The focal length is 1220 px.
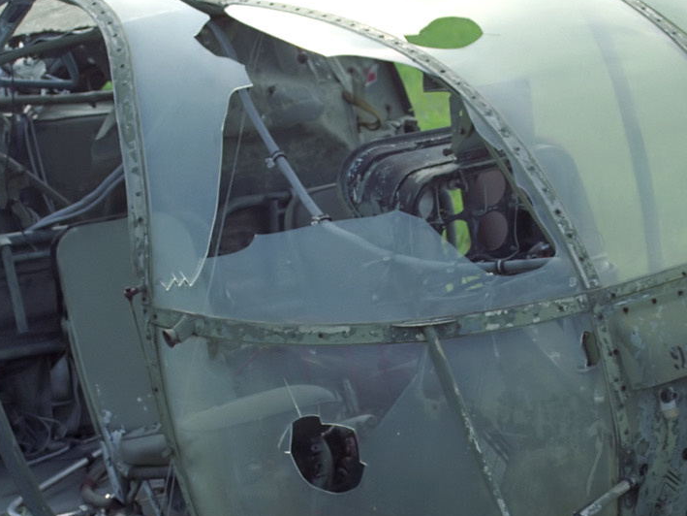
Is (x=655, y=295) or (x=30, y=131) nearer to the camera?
(x=655, y=295)

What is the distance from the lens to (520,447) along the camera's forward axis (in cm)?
279

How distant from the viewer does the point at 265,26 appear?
342 centimetres

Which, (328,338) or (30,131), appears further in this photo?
(30,131)

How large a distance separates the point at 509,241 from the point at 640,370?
41.5 inches

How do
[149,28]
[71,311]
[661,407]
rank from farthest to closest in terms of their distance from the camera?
[71,311] > [149,28] > [661,407]

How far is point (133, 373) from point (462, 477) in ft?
6.98

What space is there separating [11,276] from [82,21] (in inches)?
40.8

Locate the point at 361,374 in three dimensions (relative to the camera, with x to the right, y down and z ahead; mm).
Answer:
(45, 280, 2910)

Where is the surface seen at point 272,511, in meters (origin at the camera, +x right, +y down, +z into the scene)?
(-0.18, 0.63, 3.03)

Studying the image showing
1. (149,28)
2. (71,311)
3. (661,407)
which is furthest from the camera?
(71,311)

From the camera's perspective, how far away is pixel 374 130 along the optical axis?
5368 millimetres

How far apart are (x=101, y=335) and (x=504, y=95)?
87.2 inches

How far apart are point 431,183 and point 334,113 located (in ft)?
4.81

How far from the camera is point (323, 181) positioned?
5.14 meters

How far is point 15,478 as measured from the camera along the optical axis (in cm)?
381

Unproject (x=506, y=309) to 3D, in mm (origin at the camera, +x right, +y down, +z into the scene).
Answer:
(377, 120, 2802)

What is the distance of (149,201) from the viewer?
3.15m

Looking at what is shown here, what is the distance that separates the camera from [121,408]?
458 cm

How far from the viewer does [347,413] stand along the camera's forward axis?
115 inches

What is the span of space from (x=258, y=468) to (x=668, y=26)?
1.67 metres

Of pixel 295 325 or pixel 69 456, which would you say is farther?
pixel 69 456

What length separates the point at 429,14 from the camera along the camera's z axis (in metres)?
3.35
